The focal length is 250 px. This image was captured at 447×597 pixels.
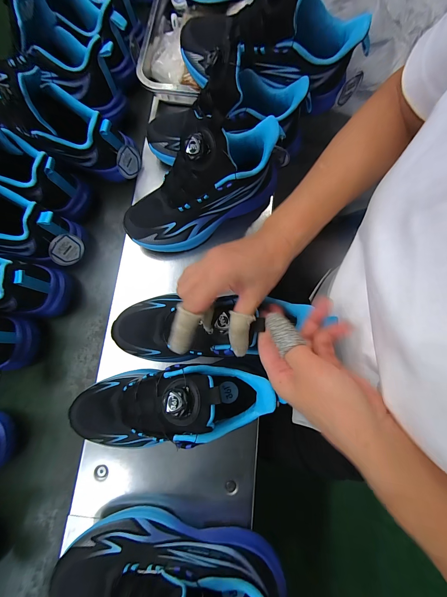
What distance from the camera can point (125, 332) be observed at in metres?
0.324

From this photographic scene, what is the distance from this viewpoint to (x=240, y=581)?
0.243 metres

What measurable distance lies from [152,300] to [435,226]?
0.298 meters

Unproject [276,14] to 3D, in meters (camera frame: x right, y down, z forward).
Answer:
(0.062, -0.333, 0.296)

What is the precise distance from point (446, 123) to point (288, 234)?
0.406ft

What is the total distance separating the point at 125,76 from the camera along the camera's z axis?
0.458 metres

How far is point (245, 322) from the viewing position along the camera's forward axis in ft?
0.790

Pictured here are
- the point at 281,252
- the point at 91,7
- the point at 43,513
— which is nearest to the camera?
the point at 281,252

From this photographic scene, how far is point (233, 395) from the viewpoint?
0.323 meters

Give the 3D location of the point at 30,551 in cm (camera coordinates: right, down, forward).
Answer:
(-26.7, 34.8, 34.9)

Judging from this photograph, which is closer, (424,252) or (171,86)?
(424,252)

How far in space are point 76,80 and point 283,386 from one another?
0.528 m

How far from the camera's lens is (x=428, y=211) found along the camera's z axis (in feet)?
0.516

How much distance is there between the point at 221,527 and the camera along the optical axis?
31.9 cm

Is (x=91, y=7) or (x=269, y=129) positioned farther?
(x=91, y=7)

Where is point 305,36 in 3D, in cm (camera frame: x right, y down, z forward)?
(10.0, -31.9, 30.7)

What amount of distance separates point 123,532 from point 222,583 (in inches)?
4.97

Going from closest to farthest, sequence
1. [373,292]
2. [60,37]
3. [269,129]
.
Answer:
[373,292] < [269,129] < [60,37]

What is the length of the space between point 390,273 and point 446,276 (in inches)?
1.22

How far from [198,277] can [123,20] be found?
18.65 inches

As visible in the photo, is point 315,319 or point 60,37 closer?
point 315,319

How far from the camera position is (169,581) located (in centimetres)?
22.0

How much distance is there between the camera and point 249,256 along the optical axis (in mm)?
231
